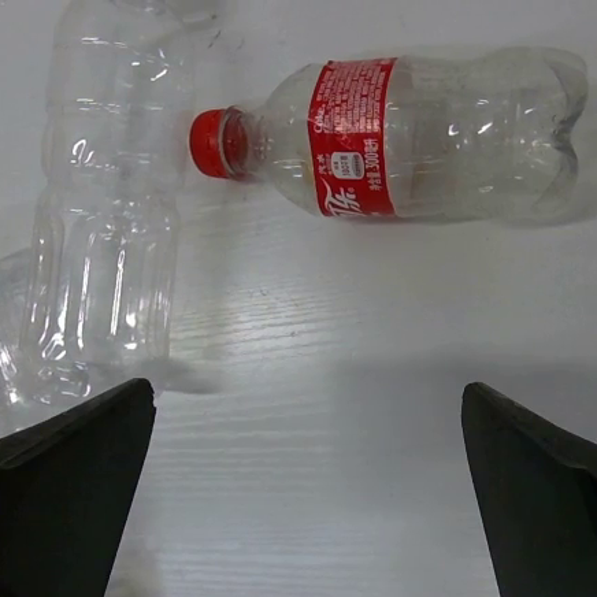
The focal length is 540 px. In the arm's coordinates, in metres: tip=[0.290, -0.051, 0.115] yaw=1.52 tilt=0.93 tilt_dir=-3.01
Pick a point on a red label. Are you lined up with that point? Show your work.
Red label: pixel (348, 103)
Going straight down, the gripper lands at: (365, 373)
Gap right in the image ≈ 0.004 m
Gap up in the image ≈ 0.100 m
Image right, in the arm's axes = (cos(yaw), sin(yaw)) = (cos(1.52), sin(1.52)) = (0.051, 0.999)
Image up, in the arm's axes = (-sin(yaw), cos(yaw)) = (-0.999, 0.051)
Move = gap right × image right + gap up × image up = 0.004 × (0.051, 0.999) + 0.100 × (-0.999, 0.051) = (-0.100, 0.009) m
Goal = tip + move = (0.290, -0.051) + (-0.100, 0.009) = (0.190, -0.042) m
Distance to move = √((-0.100)² + 0.009²) = 0.100 m
Lined up (within 0.02 m)? 0.100 ≥ 0.02, so no
